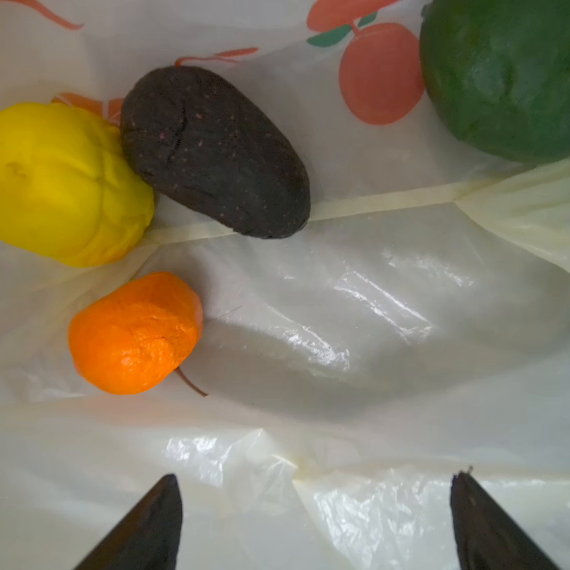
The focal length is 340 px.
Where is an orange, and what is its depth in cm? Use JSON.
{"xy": [135, 332], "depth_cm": 15.3}
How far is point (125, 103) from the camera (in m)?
0.143
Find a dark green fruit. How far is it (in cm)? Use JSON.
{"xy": [526, 66], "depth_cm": 11.8}
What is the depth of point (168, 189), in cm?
14.7
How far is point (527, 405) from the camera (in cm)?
19.4
